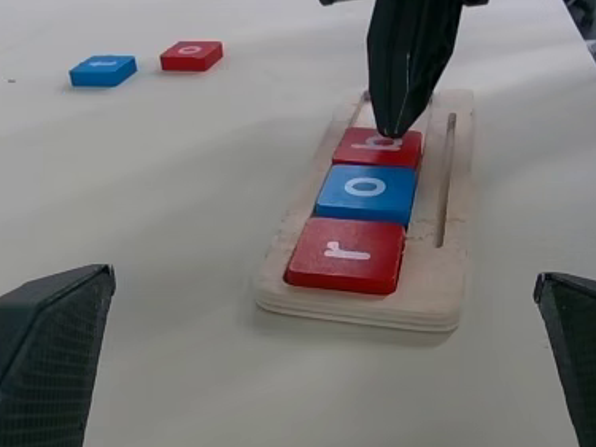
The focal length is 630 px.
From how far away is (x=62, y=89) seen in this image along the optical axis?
0.352 metres

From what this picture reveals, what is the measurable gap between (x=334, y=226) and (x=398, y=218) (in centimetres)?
2.1

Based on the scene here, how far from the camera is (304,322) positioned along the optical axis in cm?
17.0

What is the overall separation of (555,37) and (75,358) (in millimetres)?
355

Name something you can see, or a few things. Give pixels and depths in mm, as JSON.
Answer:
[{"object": "long light-wood tray", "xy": [448, 226], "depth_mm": 193}]

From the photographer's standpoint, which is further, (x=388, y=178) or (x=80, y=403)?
(x=388, y=178)

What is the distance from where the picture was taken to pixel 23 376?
6.5cm

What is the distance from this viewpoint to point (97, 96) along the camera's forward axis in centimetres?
34.0

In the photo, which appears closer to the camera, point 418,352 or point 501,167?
point 418,352

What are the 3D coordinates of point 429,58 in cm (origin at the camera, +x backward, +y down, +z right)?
(-22.3, -5.8, 4.6)

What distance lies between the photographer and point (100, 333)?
0.095m

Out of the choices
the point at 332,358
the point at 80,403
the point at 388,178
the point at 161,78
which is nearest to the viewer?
the point at 80,403

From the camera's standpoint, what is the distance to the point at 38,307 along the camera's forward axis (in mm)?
73

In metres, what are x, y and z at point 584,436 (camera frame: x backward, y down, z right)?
(-0.088, 0.031, 0.041)

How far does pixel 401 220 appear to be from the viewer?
0.194 meters

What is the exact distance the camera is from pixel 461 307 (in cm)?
17.1

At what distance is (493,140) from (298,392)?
14.2 centimetres

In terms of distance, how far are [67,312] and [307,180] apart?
14.7 centimetres
